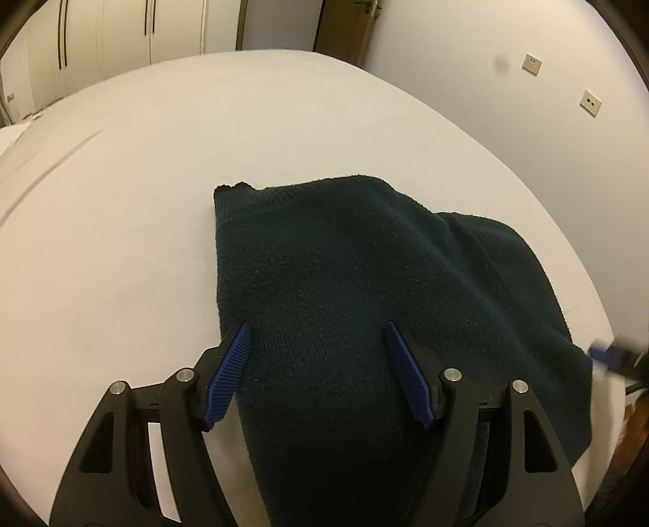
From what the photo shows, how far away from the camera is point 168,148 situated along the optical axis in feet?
0.82

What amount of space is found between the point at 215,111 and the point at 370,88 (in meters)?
0.48

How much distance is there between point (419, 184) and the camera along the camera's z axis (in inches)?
11.26

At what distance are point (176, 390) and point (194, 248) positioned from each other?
0.426 ft

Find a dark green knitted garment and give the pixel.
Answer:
(365, 324)

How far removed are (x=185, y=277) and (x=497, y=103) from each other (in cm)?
170.7

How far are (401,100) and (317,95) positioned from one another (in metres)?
0.27

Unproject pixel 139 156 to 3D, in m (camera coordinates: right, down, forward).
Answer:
(-0.221, -0.132, 0.235)

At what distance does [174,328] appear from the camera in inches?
5.42

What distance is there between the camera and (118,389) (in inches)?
2.33

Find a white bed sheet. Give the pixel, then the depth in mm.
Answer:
(122,203), 188 mm

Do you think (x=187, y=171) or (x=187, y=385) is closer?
(x=187, y=385)

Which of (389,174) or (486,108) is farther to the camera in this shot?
(486,108)

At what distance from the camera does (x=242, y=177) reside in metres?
0.23

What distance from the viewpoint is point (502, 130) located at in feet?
3.33

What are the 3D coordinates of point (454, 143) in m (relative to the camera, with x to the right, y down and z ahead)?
(0.292, -0.251, 0.428)

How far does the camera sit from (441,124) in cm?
48.9

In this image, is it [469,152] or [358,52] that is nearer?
[469,152]

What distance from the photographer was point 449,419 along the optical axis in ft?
0.19
